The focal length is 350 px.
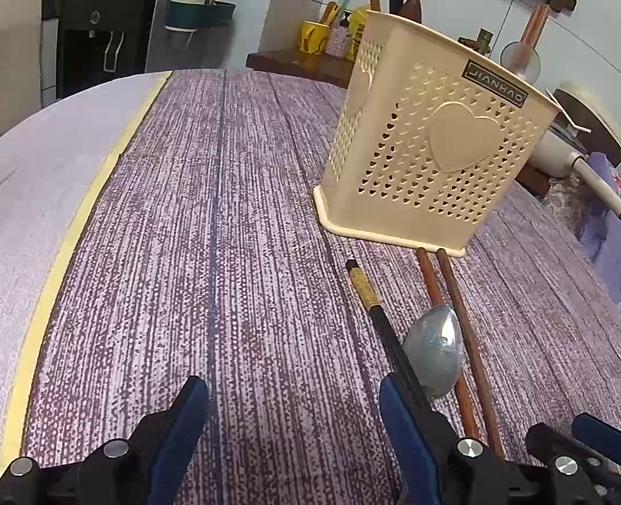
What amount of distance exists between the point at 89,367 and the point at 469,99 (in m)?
0.25

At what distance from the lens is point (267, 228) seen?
0.23 meters

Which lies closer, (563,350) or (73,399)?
(73,399)

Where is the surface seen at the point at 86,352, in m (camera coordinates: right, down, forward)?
(-0.103, 0.044, 0.131)

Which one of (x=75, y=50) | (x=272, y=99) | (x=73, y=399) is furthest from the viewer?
(x=75, y=50)

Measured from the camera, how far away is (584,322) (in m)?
0.28

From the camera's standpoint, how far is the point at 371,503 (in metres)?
0.12

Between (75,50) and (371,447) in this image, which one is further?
(75,50)

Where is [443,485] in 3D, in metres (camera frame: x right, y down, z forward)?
(0.031, 0.051, 0.062)

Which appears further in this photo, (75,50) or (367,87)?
(75,50)

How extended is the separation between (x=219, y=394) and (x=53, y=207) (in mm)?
175

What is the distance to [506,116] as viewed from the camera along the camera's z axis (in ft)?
0.63

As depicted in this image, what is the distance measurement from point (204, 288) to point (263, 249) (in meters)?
0.05

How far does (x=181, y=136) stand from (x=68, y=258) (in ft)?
0.60

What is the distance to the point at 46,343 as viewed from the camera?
12.6cm

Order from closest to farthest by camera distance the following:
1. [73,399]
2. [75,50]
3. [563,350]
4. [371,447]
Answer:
[73,399], [371,447], [563,350], [75,50]

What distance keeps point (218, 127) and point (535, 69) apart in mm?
303

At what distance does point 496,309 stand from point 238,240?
199 millimetres

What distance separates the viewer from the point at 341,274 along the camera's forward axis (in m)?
0.22

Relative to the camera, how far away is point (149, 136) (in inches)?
11.54

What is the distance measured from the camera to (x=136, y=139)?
0.28m

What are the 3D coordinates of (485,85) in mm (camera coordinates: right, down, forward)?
(106, -104, 177)

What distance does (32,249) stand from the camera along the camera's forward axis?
6.39 inches
